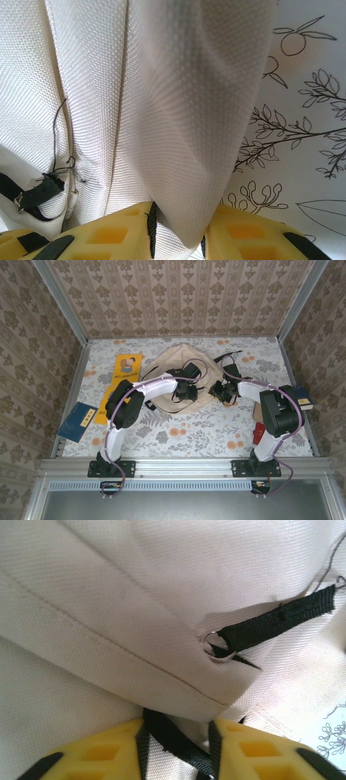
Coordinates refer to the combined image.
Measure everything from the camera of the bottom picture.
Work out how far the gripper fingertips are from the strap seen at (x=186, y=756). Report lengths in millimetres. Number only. 16
